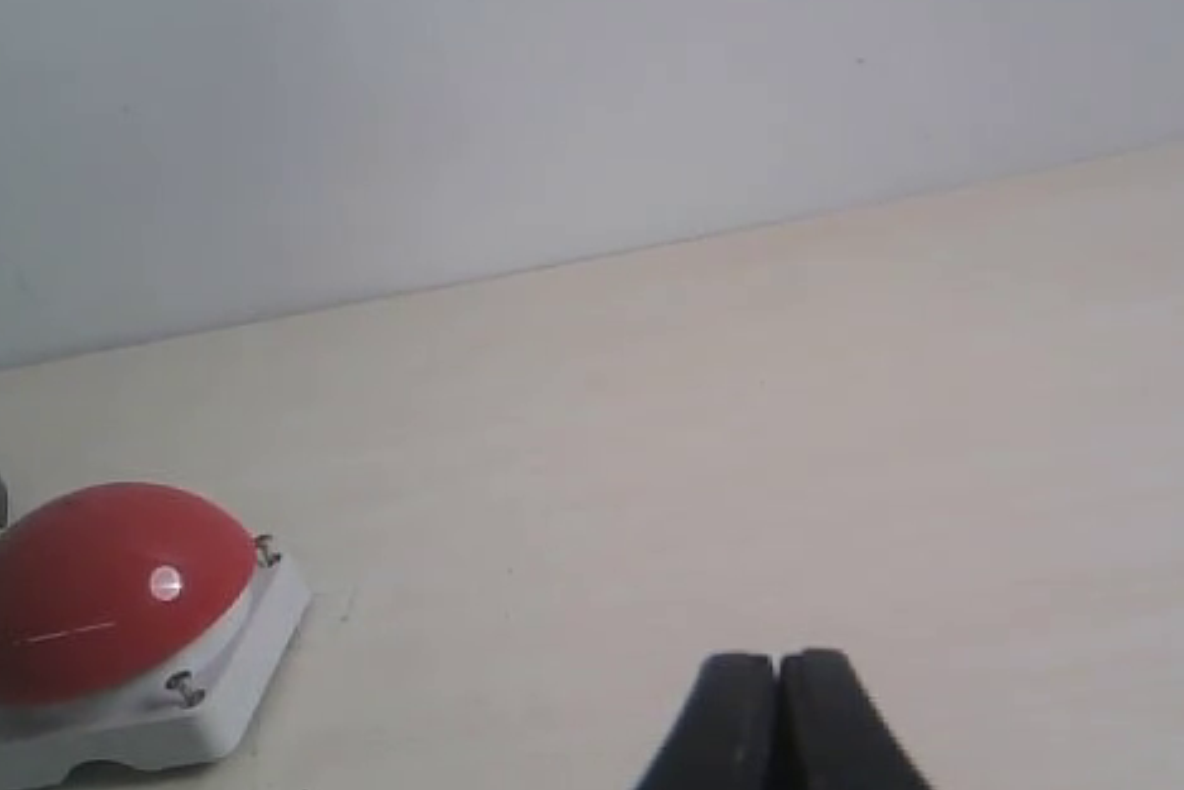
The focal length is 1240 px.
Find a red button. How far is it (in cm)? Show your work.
Location: (102, 589)
Edge pixels: (135, 483), (135, 768)
Apparent size = 768 - 483 = 285 px
Physical size ≈ 8.9 cm
Depth = focal length · physical size / apparent size = 1240 · 8.9 / 285 = 38.7 cm
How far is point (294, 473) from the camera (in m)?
0.541
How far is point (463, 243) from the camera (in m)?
0.689
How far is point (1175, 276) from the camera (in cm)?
55.8
